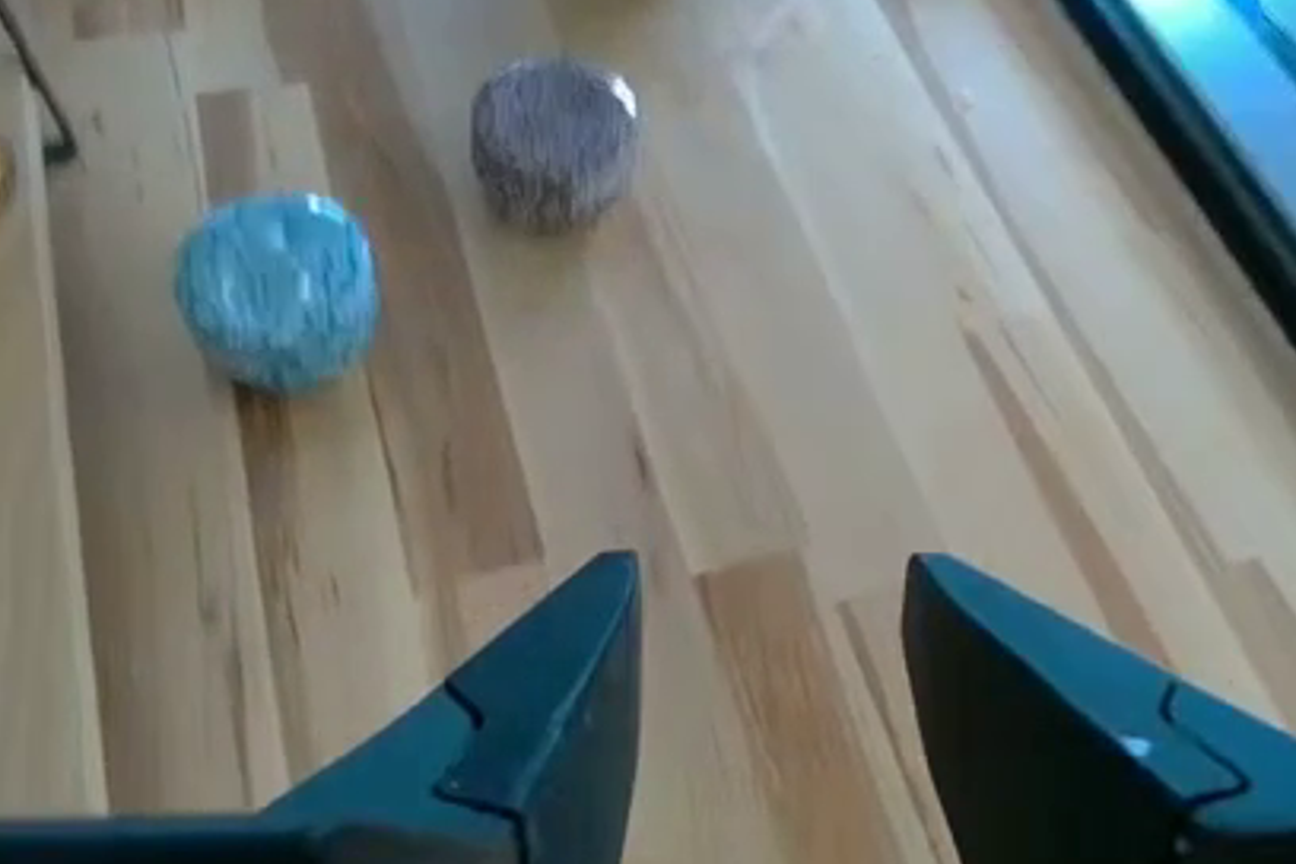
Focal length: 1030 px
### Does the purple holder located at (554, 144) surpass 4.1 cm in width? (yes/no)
Yes

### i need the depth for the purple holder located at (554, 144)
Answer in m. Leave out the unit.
0.376

